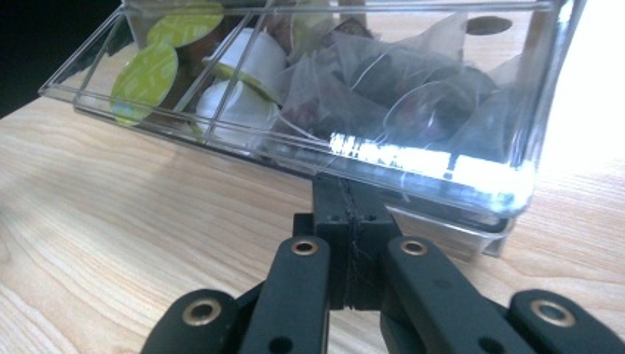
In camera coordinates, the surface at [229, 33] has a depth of 8 in.
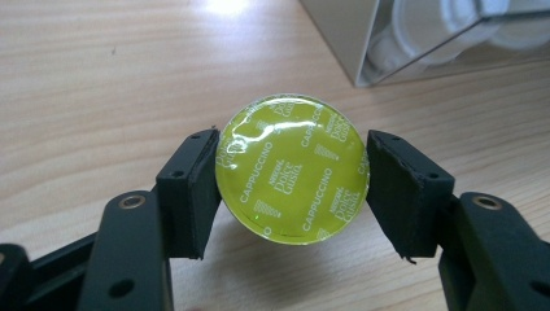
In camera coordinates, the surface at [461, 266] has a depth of 3 in.
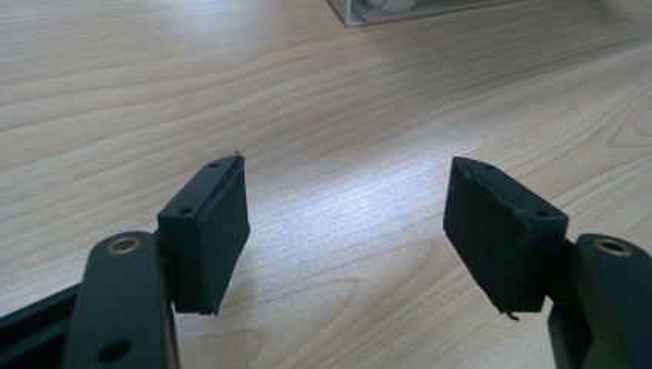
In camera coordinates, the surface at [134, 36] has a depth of 7 in.
